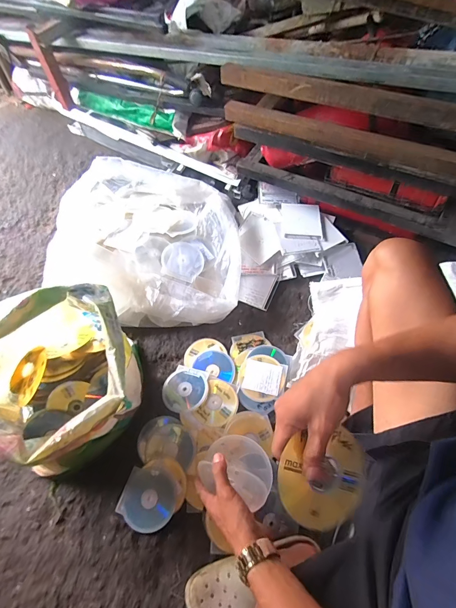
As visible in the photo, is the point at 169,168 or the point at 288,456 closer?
the point at 288,456

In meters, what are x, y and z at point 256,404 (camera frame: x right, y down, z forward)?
(0.072, 0.254, 0.812)

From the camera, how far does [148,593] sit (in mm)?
631

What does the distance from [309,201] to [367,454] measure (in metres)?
0.813

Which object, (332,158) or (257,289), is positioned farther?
(257,289)

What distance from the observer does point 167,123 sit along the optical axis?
107.5 centimetres

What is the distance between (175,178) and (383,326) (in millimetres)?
779

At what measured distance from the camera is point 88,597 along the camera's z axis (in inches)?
24.24

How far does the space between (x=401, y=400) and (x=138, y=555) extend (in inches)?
23.69

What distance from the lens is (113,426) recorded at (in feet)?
2.220

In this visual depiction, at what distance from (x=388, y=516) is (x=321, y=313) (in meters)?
0.513

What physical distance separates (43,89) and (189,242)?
111.3 cm

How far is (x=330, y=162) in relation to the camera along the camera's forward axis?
0.849 m

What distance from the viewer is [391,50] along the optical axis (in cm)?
71.9

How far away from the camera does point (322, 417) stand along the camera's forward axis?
13.74 inches

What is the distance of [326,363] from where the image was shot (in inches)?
14.82

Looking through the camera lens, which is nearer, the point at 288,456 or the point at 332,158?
the point at 288,456

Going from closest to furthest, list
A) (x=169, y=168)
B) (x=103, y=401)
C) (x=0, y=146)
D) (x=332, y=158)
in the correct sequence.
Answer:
(x=103, y=401)
(x=332, y=158)
(x=169, y=168)
(x=0, y=146)

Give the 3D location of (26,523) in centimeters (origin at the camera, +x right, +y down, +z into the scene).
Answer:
(-42.5, 46.5, 67.9)

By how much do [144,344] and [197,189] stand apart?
0.514 meters

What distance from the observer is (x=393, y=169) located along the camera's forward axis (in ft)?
2.548

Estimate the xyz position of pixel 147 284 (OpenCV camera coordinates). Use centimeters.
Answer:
(-22.2, -5.3, 88.0)

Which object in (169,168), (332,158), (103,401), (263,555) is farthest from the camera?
(169,168)
